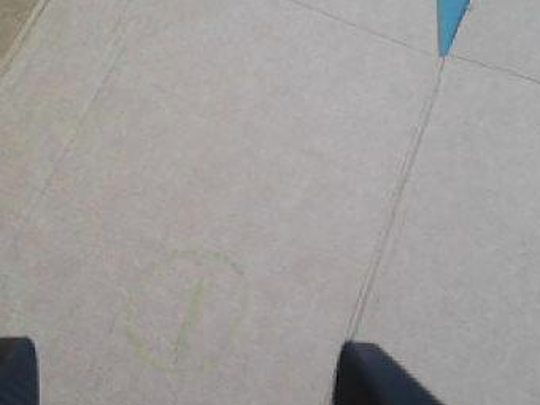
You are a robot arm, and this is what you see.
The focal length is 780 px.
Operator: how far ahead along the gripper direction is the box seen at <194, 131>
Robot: 9.6in
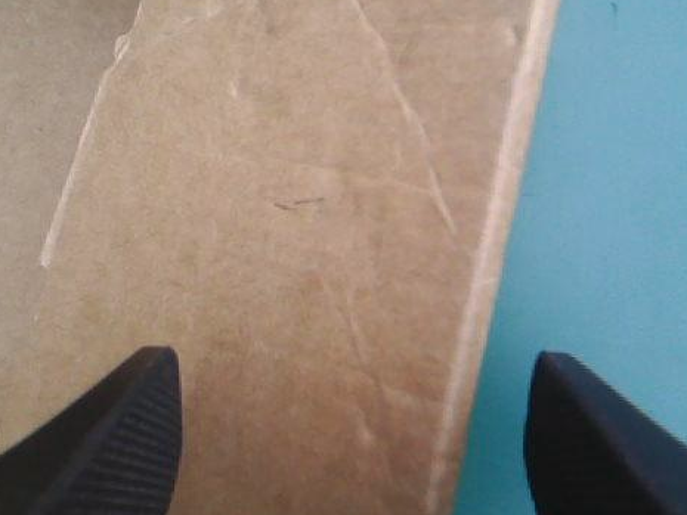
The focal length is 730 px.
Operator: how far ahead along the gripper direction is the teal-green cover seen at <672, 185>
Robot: 4.2in
